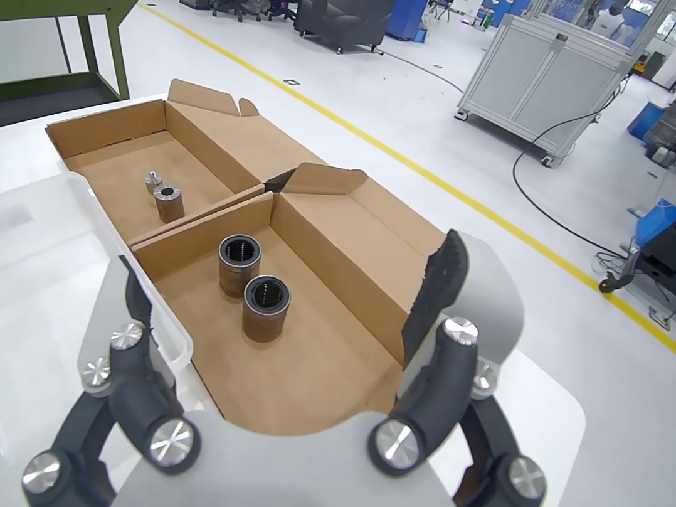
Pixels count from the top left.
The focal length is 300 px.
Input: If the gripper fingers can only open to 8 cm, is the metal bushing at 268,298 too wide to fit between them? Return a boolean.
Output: false
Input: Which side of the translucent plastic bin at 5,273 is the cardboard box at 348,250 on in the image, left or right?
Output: right
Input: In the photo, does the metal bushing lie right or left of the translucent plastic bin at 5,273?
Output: right
